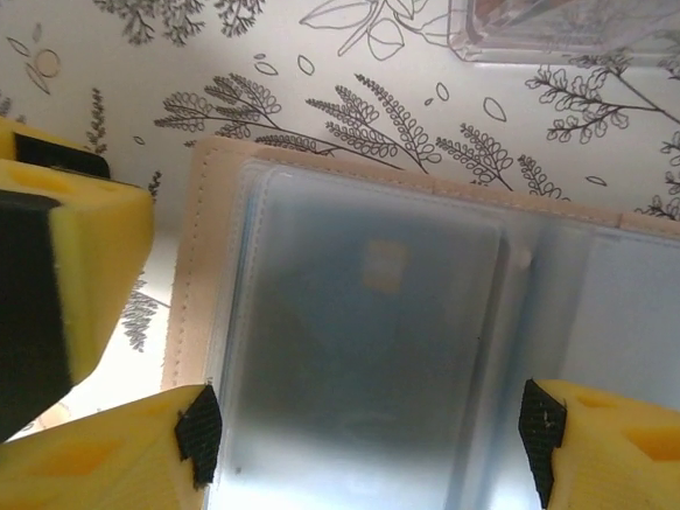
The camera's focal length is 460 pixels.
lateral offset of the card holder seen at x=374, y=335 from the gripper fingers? Right: 1 millimeter.
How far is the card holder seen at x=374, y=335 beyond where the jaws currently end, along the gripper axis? About 15 millimeters.
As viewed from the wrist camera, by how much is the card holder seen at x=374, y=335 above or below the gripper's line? Up: 6 millimeters.
